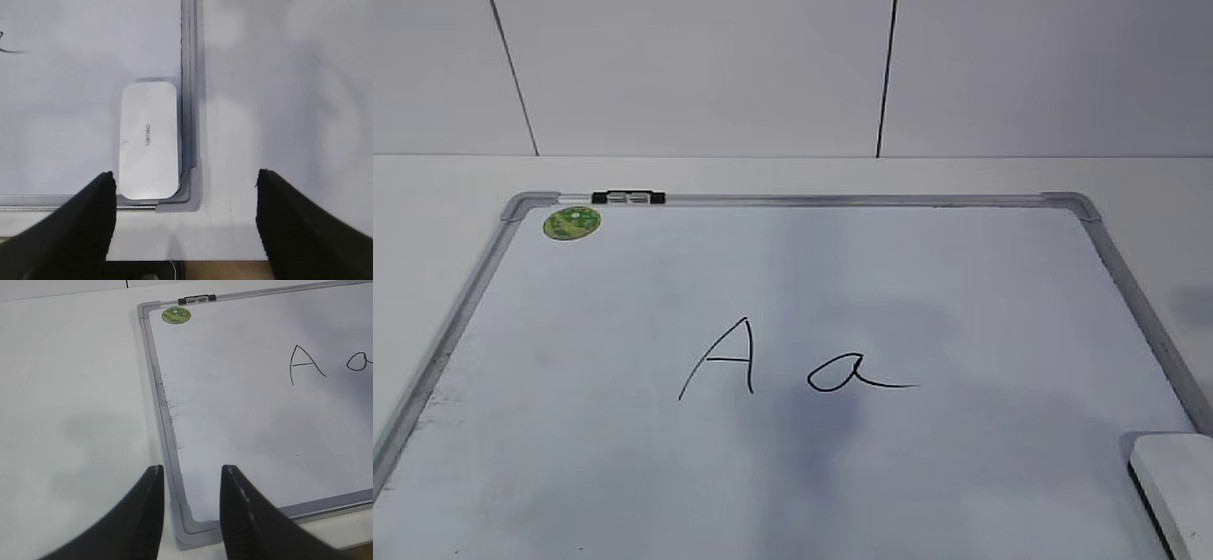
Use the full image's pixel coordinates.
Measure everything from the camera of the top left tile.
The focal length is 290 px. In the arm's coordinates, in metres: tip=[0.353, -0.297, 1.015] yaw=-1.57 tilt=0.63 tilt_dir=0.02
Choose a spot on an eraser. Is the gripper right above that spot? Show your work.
Eraser: pixel (149, 138)
Where the gripper would land: (185, 189)
Gap right in the image ≈ -0.036 m
Gap up in the image ≈ 0.052 m
Image right, in the arm's axes = (cos(yaw), sin(yaw)) = (cos(-1.57), sin(-1.57)) = (0.001, -1.000)
Image up, in the arm's axes = (-sin(yaw), cos(yaw)) = (1.000, 0.001)
Move = gap right × image right + gap up × image up = -0.036 × (0.001, -1.000) + 0.052 × (1.000, 0.001) = (0.052, 0.036) m
Target = tip + move = (0.353, -0.297) + (0.052, 0.036) = (0.405, -0.261) m
Distance to move = √(0.052² + 0.036²) = 0.063 m
Lined up (within 0.02 m)? 0.063 ≥ 0.02, so no
